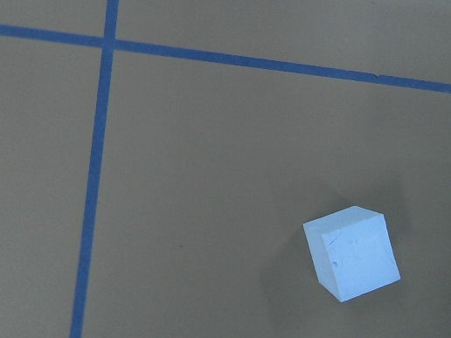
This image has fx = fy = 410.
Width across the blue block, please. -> 73 millimeters.
